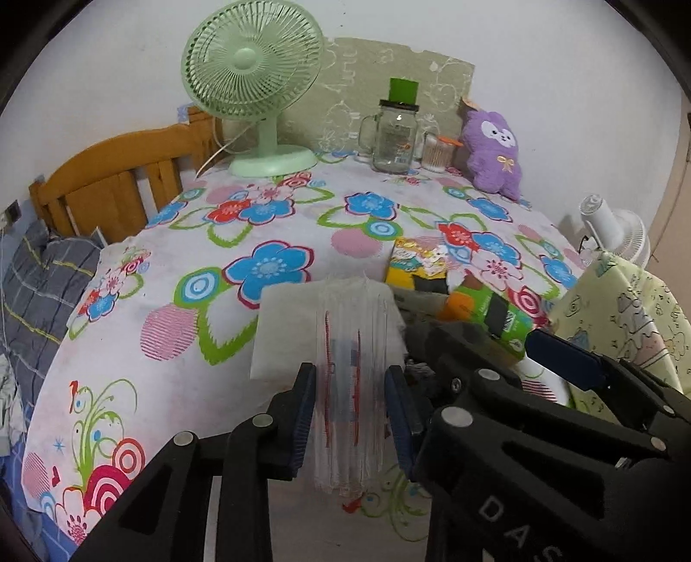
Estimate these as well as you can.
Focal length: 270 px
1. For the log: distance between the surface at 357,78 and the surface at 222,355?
57.8 centimetres
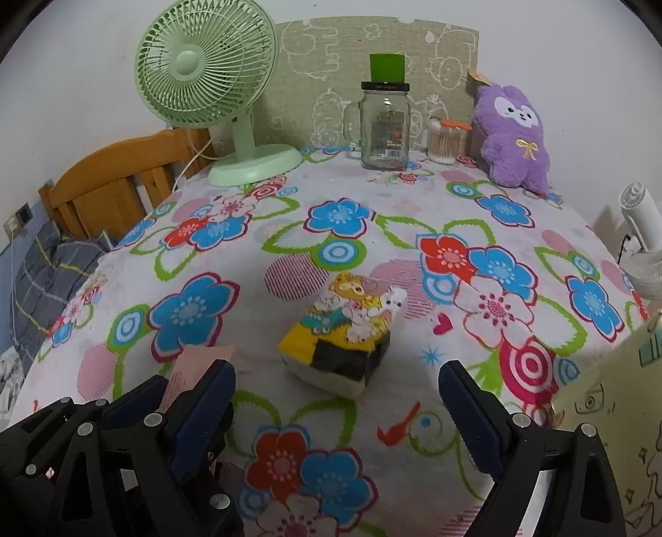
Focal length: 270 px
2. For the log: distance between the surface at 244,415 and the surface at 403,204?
26.9 centimetres
